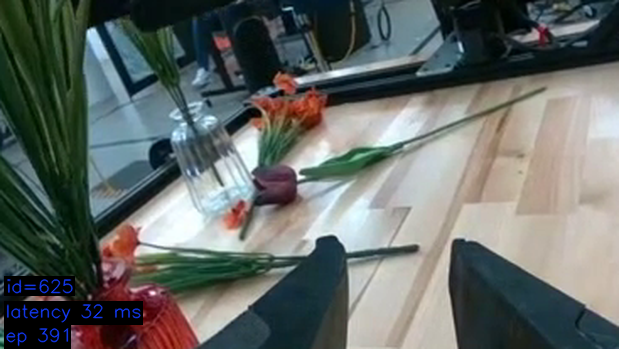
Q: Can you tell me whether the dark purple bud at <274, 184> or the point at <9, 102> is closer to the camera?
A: the point at <9, 102>
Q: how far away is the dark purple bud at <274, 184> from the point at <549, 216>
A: 26.2 centimetres
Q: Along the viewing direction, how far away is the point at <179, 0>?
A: 20.5 centimetres
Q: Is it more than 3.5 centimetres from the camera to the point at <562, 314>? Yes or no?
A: yes
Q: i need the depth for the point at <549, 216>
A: 37.1 centimetres
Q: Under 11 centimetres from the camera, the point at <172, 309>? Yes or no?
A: no
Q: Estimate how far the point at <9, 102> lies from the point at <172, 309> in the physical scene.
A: 10.2 centimetres
